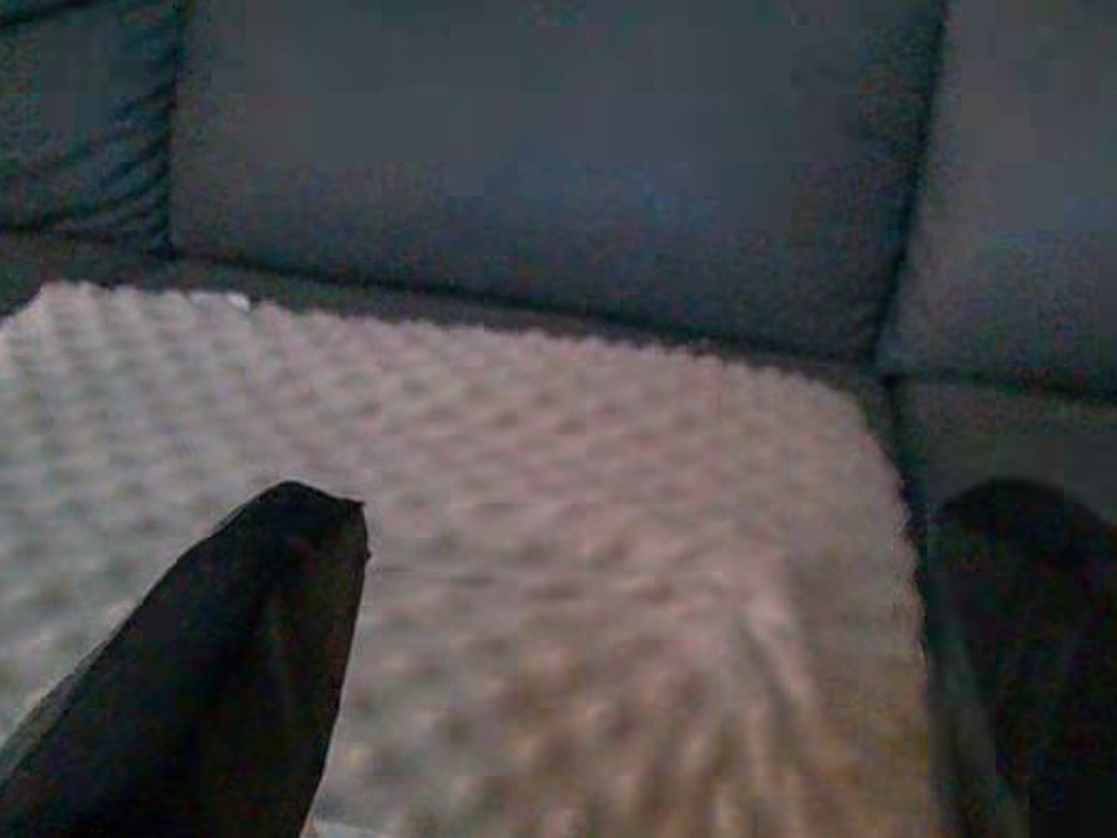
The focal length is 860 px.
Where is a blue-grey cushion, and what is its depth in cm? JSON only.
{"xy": [674, 143], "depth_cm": 51.3}
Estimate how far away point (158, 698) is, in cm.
6.1
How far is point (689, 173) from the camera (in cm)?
51.7
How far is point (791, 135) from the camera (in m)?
0.505
